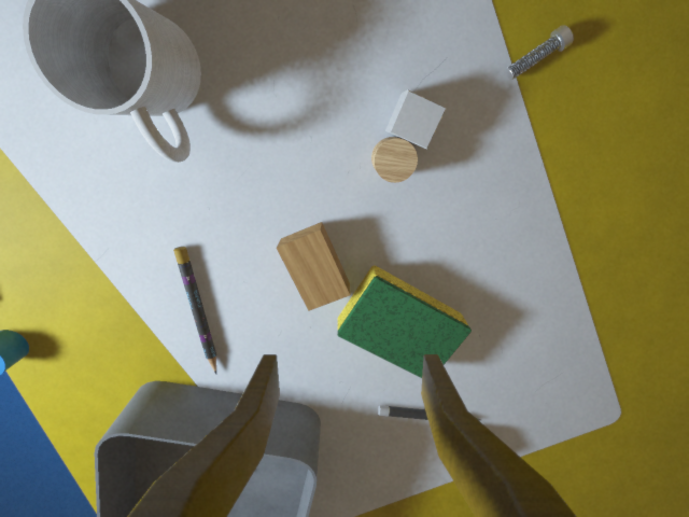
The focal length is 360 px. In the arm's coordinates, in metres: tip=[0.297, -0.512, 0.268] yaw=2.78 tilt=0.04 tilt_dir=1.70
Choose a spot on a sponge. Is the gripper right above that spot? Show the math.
Sponge: pixel (401, 322)
Spot straight below the gripper: (345, 217)
Error right in the picture ≈ 0.050 m
Error up in the picture ≈ -0.089 m
Picture right, in the arm's axes = (cos(yaw), sin(yaw)) = (cos(2.78), sin(2.78)) = (-0.935, 0.354)
Picture up, in the arm's axes = (-sin(yaw), cos(yaw)) = (-0.354, -0.935)
Move = error right × picture right + error up × picture up = 0.050 × (-0.935, 0.354) + (-0.089) × (-0.354, -0.935) = (-0.015, 0.101) m
Target = tip + move = (0.297, -0.512) + (-0.015, 0.101) = (0.282, -0.411) m
Length of the move = √((-0.015)² + 0.101²) = 0.102 m
Lined up (within 0.02 m)? 0.102 ≥ 0.02, so no
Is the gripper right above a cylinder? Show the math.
Cylinder: pixel (394, 159)
Spot straight below the gripper: (345, 217)
Error right in the picture ≈ 0.038 m
Error up in the picture ≈ 0.052 m
Picture right, in the arm's axes = (cos(yaw), sin(yaw)) = (cos(2.78), sin(2.78)) = (-0.935, 0.354)
Picture up, in the arm's axes = (-sin(yaw), cos(yaw)) = (-0.354, -0.935)
Move = error right × picture right + error up × picture up = 0.038 × (-0.935, 0.354) + 0.052 × (-0.354, -0.935) = (-0.054, -0.035) m
Target = tip + move = (0.297, -0.512) + (-0.054, -0.035) = (0.243, -0.547) m
Length of the move = √((-0.054)² + (-0.035)²) = 0.064 m
Lined up (within 0.02 m)? 0.064 ≥ 0.02, so no
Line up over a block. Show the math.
Block: pixel (313, 266)
Spot straight below the gripper: (345, 217)
Error right in the picture ≈ -0.027 m
Error up in the picture ≈ -0.036 m
Picture right, in the arm's axes = (cos(yaw), sin(yaw)) = (cos(2.78), sin(2.78)) = (-0.935, 0.354)
Picture up, in the arm's axes = (-sin(yaw), cos(yaw)) = (-0.354, -0.935)
Move = error right × picture right + error up × picture up = -0.027 × (-0.935, 0.354) + (-0.036) × (-0.354, -0.935) = (0.038, 0.024) m
Target = tip + move = (0.297, -0.512) + (0.038, 0.024) = (0.335, -0.488) m
Length of the move = √(0.038² + 0.024²) = 0.045 m
Lined up before moving (within 0.02 m)? 0.045 ≥ 0.02, so no
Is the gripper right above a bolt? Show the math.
Bolt: pixel (542, 51)
Spot straight below the gripper: (345, 217)
Error right in the picture ≈ 0.147 m
Error up in the picture ≈ 0.127 m
Picture right, in the arm's axes = (cos(yaw), sin(yaw)) = (cos(2.78), sin(2.78)) = (-0.935, 0.354)
Picture up, in the arm's axes = (-sin(yaw), cos(yaw)) = (-0.354, -0.935)
Move = error right × picture right + error up × picture up = 0.147 × (-0.935, 0.354) + 0.127 × (-0.354, -0.935) = (-0.182, -0.067) m
Target = tip + move = (0.297, -0.512) + (-0.182, -0.067) = (0.115, -0.579) m
Length of the move = √((-0.182)² + (-0.067)²) = 0.194 m
Lined up (within 0.02 m)? 0.194 ≥ 0.02, so no
